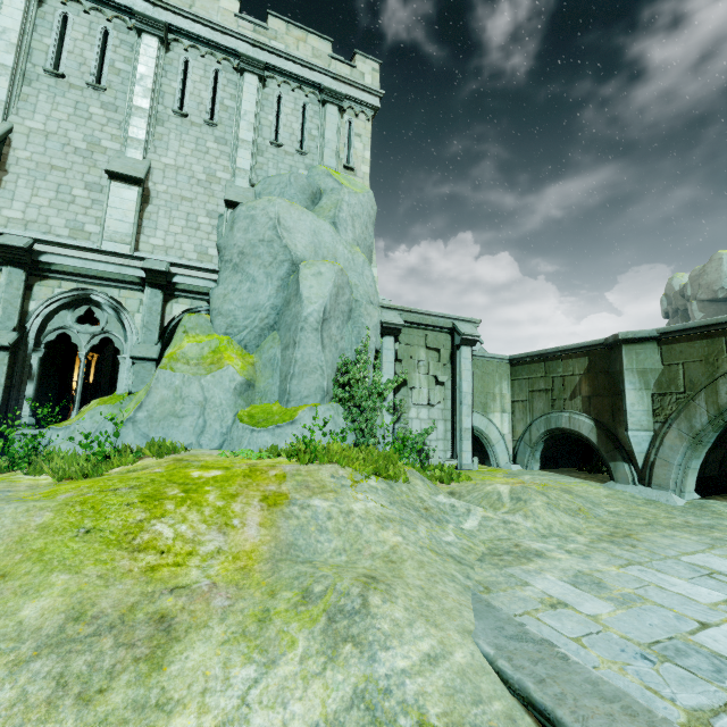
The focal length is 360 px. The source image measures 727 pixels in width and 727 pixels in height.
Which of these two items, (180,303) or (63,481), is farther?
(180,303)

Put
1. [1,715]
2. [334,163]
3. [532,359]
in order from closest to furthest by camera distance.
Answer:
[1,715], [334,163], [532,359]

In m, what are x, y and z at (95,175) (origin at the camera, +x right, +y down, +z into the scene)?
(-8.00, -5.62, 10.88)

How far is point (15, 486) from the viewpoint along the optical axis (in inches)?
233

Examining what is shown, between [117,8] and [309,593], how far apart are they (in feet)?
58.1

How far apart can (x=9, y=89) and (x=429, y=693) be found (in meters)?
16.6

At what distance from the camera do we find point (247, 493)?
5387 mm

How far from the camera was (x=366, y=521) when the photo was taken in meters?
5.38

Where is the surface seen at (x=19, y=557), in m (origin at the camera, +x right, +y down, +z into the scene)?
(-3.46, 1.95, 3.66)

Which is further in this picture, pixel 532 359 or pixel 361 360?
pixel 532 359

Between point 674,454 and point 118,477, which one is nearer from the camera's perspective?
point 118,477

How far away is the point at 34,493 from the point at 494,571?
6587 mm

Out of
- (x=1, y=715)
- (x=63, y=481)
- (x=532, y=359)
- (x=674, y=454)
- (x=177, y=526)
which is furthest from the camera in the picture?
(x=532, y=359)

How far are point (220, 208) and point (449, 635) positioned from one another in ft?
42.6

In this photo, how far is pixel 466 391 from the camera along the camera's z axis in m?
14.4

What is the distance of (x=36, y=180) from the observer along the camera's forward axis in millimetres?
10234

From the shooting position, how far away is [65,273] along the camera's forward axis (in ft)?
32.9

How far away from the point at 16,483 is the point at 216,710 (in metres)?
6.01

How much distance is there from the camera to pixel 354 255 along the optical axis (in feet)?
40.6

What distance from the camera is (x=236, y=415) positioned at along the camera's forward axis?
9.27m

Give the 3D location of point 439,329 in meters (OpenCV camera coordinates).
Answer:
(3.04, -1.35, 14.63)

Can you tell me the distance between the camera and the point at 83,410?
10180 millimetres

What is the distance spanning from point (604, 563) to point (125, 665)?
613 cm
